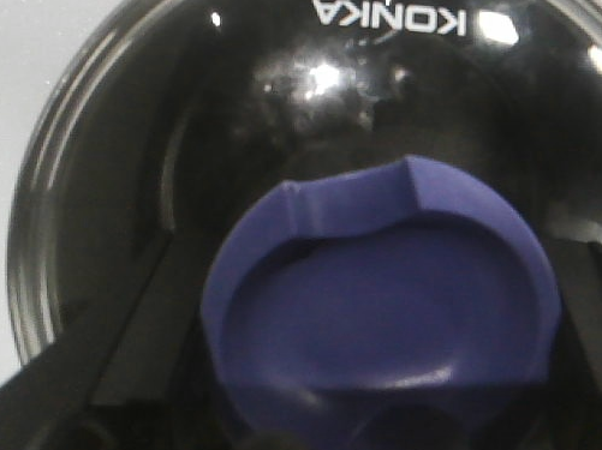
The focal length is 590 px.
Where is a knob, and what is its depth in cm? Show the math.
Pixel: (376, 291)
Edge pixels: (210, 351), (555, 278)
Span in the image = sqrt((555 - 210)^2 + (351 - 278)^2) = 353 px
Actual span: about 5.4 cm
Distance from the camera = focal length * actual span / span in the image = 590 * 5.4 / 353 = 9.0 cm
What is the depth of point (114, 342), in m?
0.080
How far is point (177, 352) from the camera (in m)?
0.080
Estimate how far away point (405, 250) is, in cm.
9.1
